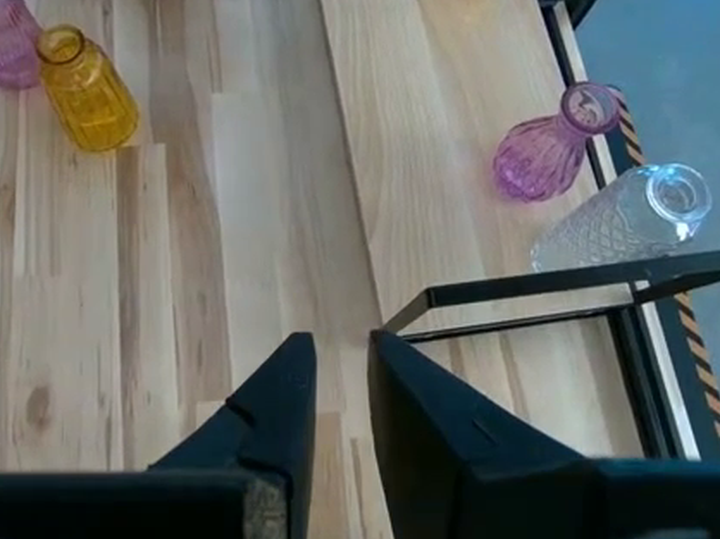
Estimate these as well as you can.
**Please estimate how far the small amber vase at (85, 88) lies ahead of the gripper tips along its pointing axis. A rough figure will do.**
around 35cm

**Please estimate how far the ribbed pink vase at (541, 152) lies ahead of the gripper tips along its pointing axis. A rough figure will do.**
around 30cm

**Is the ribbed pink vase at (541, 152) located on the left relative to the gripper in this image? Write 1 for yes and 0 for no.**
0

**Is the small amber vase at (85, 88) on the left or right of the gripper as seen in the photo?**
left

